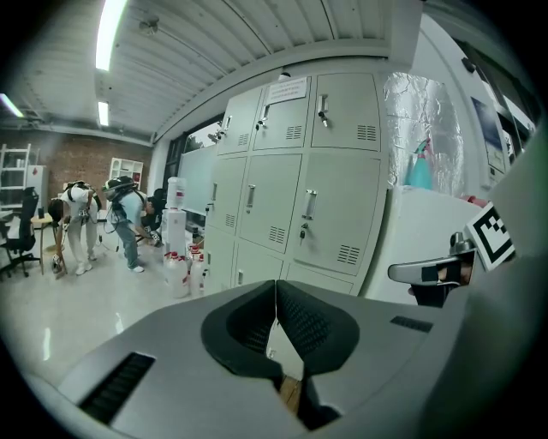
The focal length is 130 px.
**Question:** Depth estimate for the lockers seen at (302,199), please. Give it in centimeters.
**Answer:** 50.6 cm.

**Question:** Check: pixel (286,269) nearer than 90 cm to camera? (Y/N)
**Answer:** Y.

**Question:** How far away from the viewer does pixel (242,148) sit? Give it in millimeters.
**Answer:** 662 mm.

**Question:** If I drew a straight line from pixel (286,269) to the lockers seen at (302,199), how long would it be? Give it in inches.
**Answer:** 12.4 in.

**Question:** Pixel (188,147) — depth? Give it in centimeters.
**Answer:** 277.5 cm.

